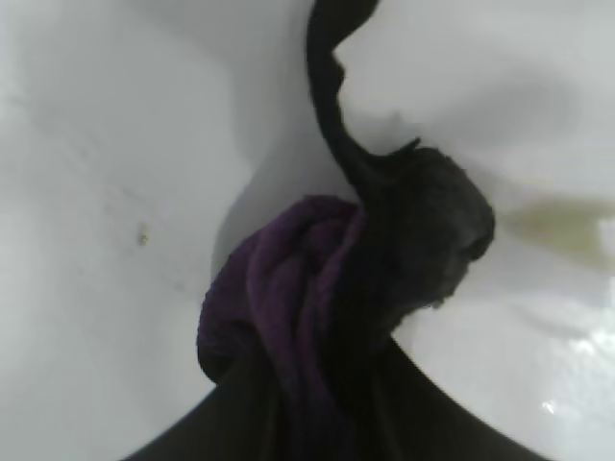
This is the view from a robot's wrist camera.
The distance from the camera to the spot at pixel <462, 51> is 12.4 centimeters.
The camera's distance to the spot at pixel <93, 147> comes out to 15.1 centimeters.
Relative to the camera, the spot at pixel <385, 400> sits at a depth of 7.9 centimeters.
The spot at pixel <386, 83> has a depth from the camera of 12.9 centimeters.
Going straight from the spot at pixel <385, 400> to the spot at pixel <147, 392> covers 10.9 centimeters.
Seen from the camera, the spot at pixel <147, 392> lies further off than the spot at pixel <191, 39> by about 2.3 centimeters.
